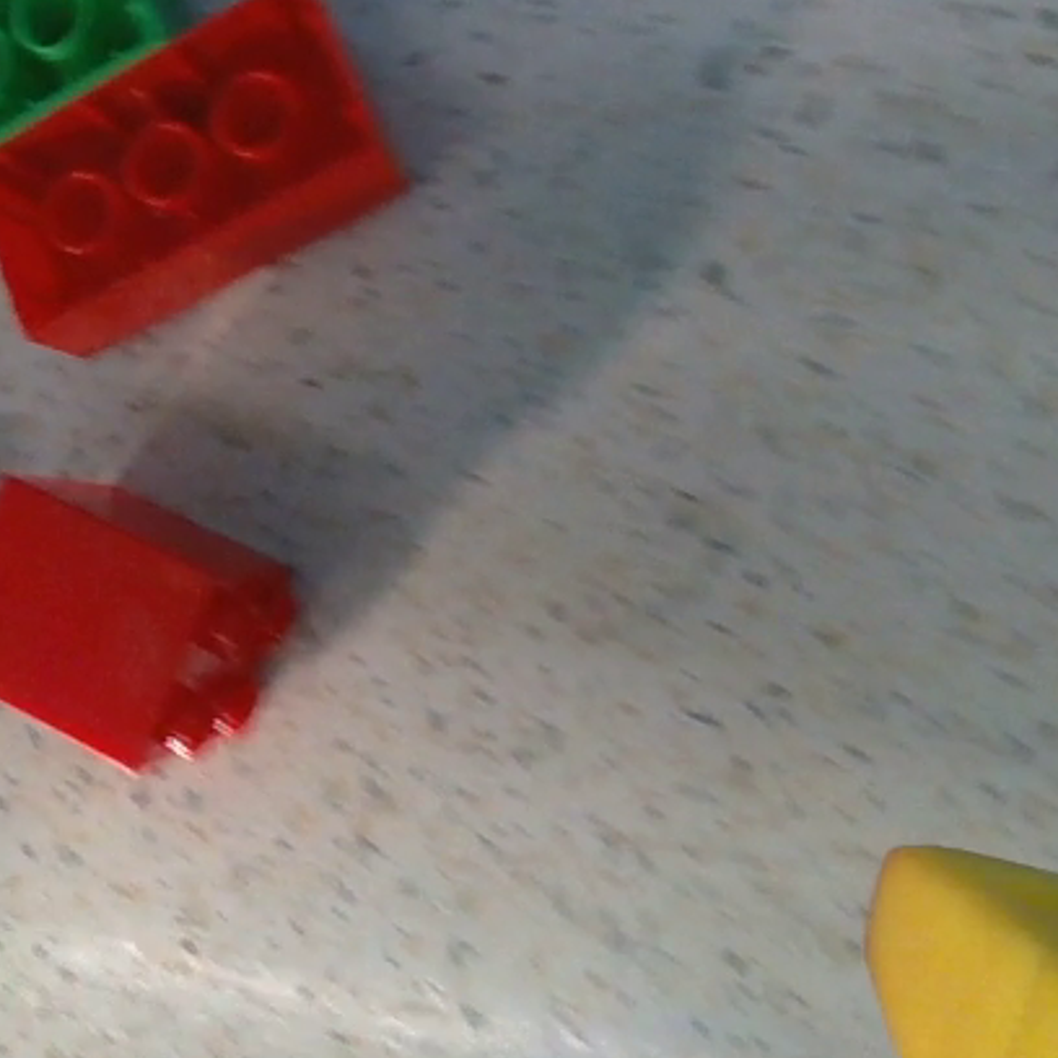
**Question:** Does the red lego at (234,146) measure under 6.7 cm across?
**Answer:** Yes.

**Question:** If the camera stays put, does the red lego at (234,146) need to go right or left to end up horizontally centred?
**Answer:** Right.

